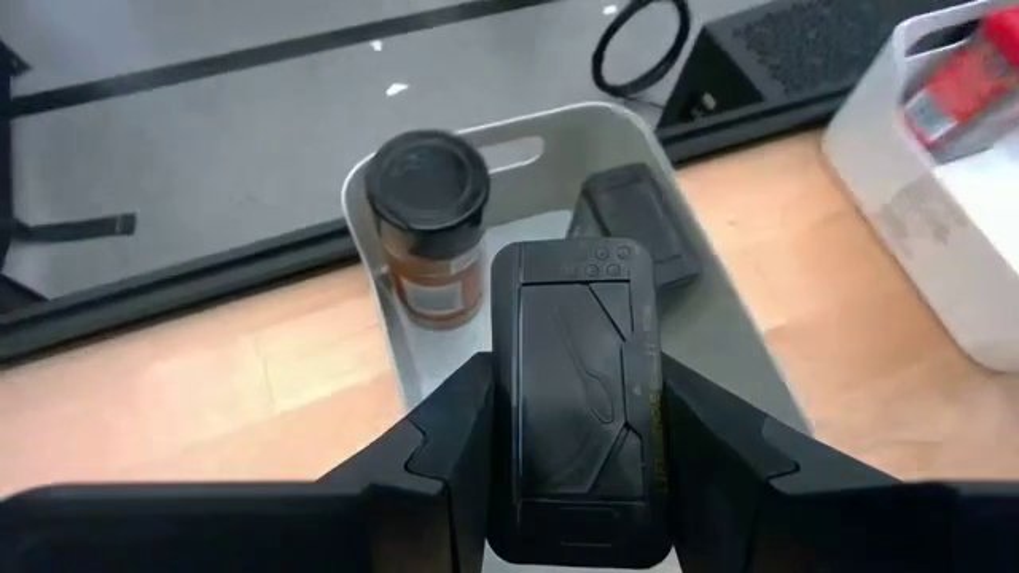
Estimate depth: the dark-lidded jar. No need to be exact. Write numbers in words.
Seven inches
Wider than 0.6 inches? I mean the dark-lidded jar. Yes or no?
Yes
